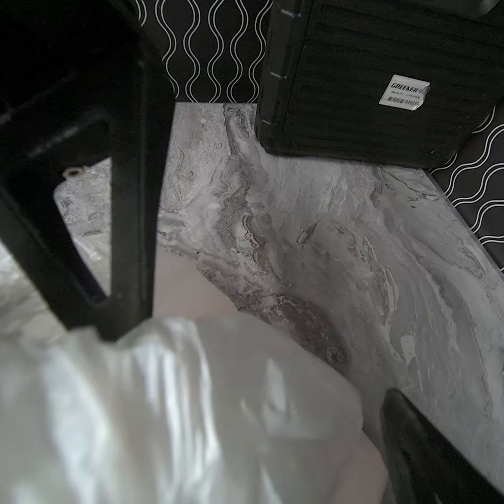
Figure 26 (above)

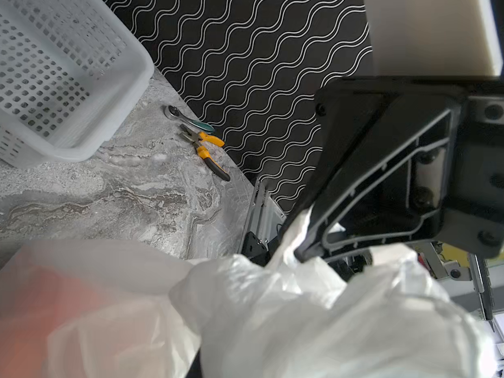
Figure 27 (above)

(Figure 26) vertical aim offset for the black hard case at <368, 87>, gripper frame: up 98 mm
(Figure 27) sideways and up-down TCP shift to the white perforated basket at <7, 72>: left 300 mm, up 64 mm
